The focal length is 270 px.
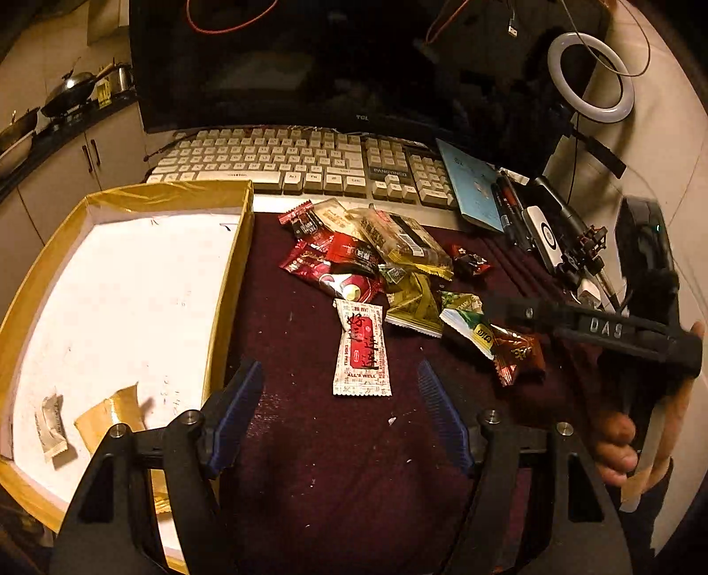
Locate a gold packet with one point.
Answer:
(113, 416)

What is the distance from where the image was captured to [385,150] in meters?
0.345

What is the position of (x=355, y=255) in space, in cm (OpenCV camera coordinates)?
(1.1, -3.0, 22.2)

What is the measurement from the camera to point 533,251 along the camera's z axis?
30.1 cm

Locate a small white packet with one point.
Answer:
(51,425)

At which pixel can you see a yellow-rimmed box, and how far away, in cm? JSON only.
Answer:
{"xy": [230, 274], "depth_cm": 17.4}

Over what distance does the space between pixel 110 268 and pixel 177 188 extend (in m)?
0.111

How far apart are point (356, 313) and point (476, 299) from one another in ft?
0.318

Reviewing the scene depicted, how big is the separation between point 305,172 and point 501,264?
255 mm

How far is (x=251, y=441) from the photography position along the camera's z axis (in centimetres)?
14.0

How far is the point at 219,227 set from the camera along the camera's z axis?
25.2cm

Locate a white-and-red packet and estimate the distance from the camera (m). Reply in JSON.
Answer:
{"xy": [362, 350], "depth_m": 0.190}

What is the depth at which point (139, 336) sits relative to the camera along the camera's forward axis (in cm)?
16.4

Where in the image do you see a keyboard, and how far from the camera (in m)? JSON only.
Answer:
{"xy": [305, 159], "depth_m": 0.310}

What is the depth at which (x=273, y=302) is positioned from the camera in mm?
209

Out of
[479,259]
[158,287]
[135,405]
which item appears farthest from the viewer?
[479,259]

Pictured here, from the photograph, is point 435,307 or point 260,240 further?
point 260,240

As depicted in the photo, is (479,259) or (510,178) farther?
(510,178)

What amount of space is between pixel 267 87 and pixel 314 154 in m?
0.130

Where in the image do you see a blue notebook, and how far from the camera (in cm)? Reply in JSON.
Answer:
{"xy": [474, 186], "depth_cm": 32.9}

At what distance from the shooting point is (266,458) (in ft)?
0.445

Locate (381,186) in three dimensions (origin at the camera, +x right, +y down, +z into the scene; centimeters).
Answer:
(4.5, -12.4, 30.3)

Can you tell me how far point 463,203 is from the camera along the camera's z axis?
29.3cm
